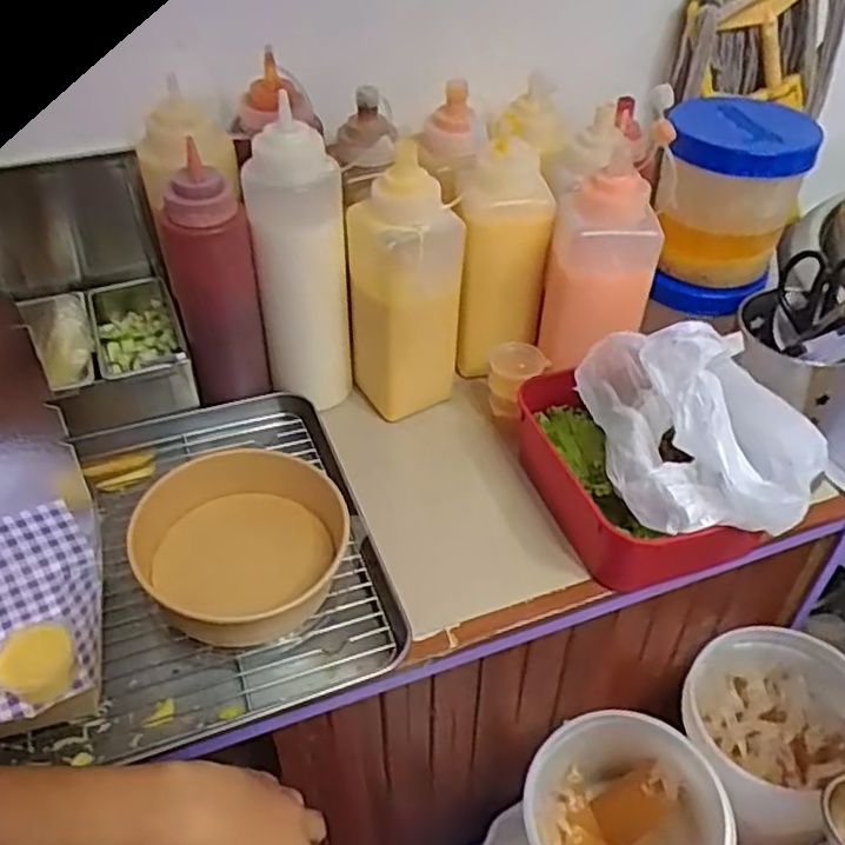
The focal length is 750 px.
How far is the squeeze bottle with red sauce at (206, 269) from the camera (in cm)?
63.4
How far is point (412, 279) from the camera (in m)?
0.625
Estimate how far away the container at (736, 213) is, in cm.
63.7
